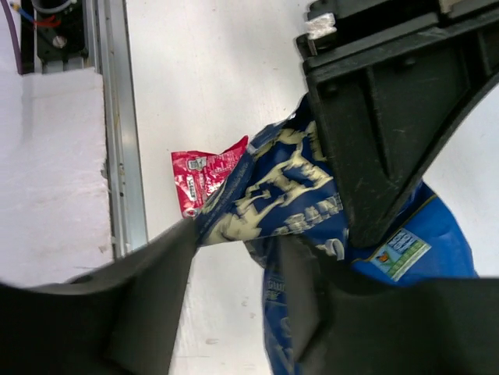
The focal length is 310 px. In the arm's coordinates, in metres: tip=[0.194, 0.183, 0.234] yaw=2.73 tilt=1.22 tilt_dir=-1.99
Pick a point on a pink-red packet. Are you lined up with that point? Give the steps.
Pink-red packet: pixel (199, 172)
Spot straight below the gripper: (236, 226)
Offset right in the image ≈ -0.051 m
Offset up in the image ≈ 0.115 m
Image right, in the arm's axes = (cos(yaw), sin(yaw)) = (cos(2.73), sin(2.73)) = (-0.916, 0.400)
Image up, in the arm's axes = (-sin(yaw), cos(yaw)) = (-0.400, -0.916)
Move = offset right × image right + offset up × image up = -0.051 × (-0.916, 0.400) + 0.115 × (-0.400, -0.916) = (0.001, -0.126) m
New position = tip + move = (0.194, 0.183) + (0.001, -0.126) = (0.195, 0.057) m
Distance to move = √(0.001² + (-0.126)²) = 0.126 m
Lined up (within 0.02 m)? 0.126 ≥ 0.02, so no
